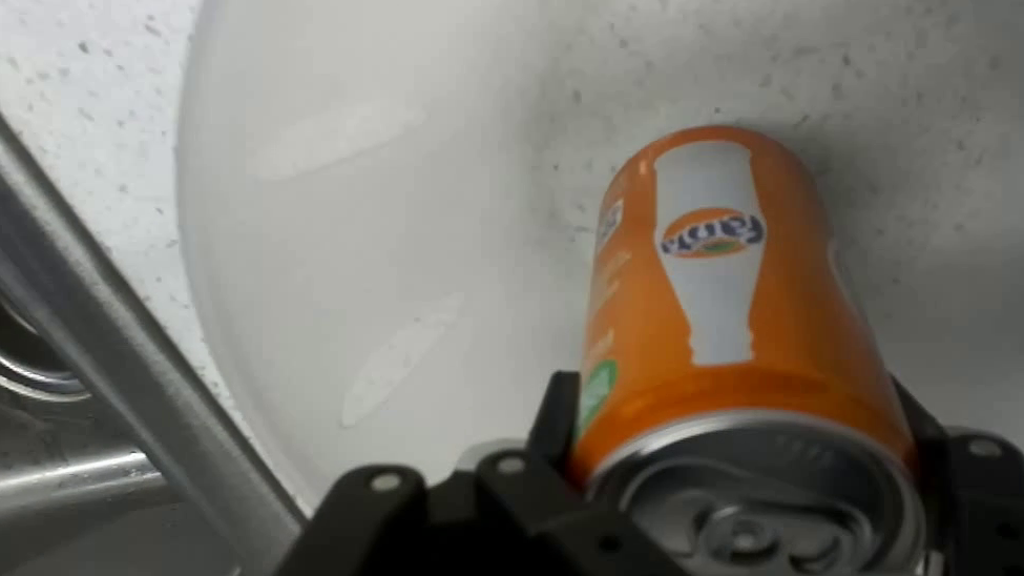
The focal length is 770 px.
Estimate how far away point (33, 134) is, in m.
0.218
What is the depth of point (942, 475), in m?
0.118
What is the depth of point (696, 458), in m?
0.121
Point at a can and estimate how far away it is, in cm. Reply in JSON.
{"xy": [745, 443], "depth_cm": 11.9}
